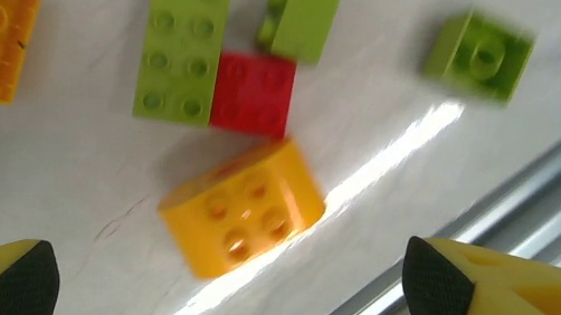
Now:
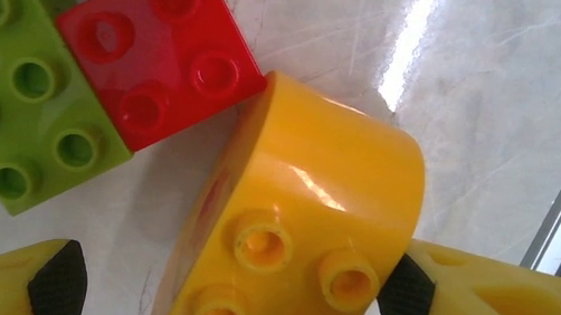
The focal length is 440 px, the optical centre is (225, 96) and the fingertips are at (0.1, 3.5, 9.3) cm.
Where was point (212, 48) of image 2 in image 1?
[275, 109]
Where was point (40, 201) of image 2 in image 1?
[152, 118]
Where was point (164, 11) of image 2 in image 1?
[266, 81]
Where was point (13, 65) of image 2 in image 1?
[196, 56]
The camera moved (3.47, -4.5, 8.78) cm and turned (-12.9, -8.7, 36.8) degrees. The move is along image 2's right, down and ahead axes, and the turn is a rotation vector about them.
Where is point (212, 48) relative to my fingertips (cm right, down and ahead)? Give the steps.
Same point in image 1: (275, 109)
Lens distortion: small
With the camera's turn undone = (275, 109) rotated by (12.9, 8.7, -36.8) degrees = (308, -42)
Shift in x = 308 - 212 = 96 px
Pixels from centre = 308 - 225 = 83 px
Depth = (focal length · move right - pixels from centre · move ahead) / shift = (440 · 3.47 - 83 · 8.78) / 96 = (1526.8 - 728.74) / 96 = 798.06 / 96 = 8.3 cm
Right of the camera = (x - centre x) · depth / focal length = (212 - 225) · 8.3 / 440 = -0.2 cm
Down from the camera = (y - centre y) · depth / focal length = (48 - 96) · 8.3 / 440 = -0.9 cm
From the fingertips = (right, down, depth) - fingertips = (-0.2, -0.9, 8.3) - (0.1, 3.5, 9.3) = (-0.3, -4.4, -1.0) cm
Is that point where the fingertips would close? no
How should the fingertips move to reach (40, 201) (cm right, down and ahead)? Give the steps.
Same point in image 1: (152, 118)
Lens distortion: small
With the camera's turn undone = (152, 118) rotated by (12.9, 8.7, -36.8) degrees = (212, 44)
Shift in x = 212 - 40 = 172 px
Pixels from centre = 212 - 225 = -13 px
Depth = (focal length · move right - pixels from centre · move ahead) / shift = (440 · 3.47 - (-13) · 8.78) / 172 = (1526.8 - (-114.14)) / 172 = 1640.94 / 172 = 9.5 cm
Right of the camera = (x - centre x) · depth / focal length = (40 - 225) · 9.5 / 440 = -4.0 cm
Down from the camera = (y - centre y) · depth / focal length = (201 - 96) · 9.5 / 440 = 2.3 cm
From the fingertips = (right, down, depth) - fingertips = (-4.0, 2.3, 9.5) - (0.1, 3.5, 9.3) = (-4.1, -1.2, 0.2) cm
Is that point where the fingertips would close? maybe
